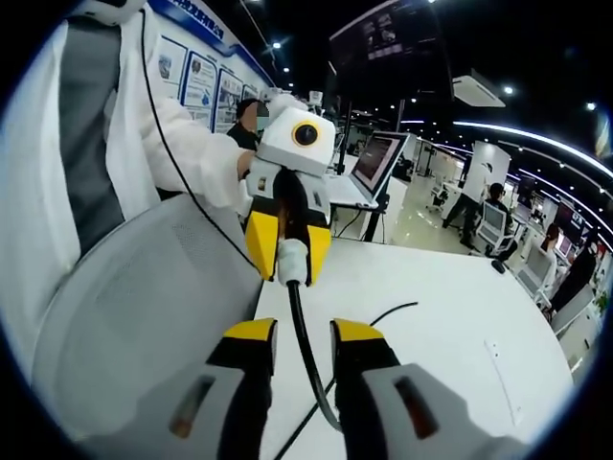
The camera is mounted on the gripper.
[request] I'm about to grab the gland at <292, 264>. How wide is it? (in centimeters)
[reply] 2.1 centimeters
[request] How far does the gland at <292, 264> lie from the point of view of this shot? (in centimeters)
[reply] 13.6 centimeters
